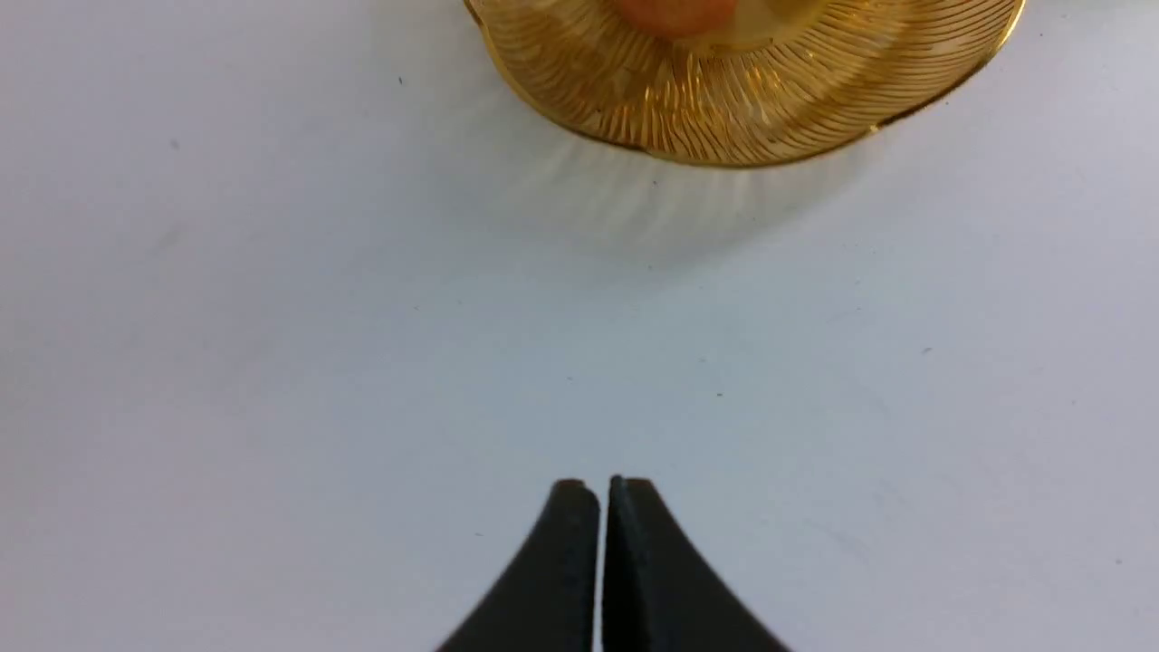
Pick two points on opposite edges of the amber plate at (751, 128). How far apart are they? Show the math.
Actual span ≈ 18.6 cm
Opposite edges: (506, 84), (961, 84)
Span in pixels = 961 - 506 = 455 px
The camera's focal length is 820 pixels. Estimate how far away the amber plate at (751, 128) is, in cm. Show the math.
Distance from the camera = focal length * actual span / span in pixels = 820 * 18.6 / 455 = 33.5 cm
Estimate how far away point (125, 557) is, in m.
0.364
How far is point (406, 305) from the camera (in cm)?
37.2
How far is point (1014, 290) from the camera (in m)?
0.349
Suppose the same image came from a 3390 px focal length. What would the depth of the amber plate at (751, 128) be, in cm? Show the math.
Distance from the camera = focal length * actual span / span in pixels = 3390 * 18.6 / 455 = 138.6 cm
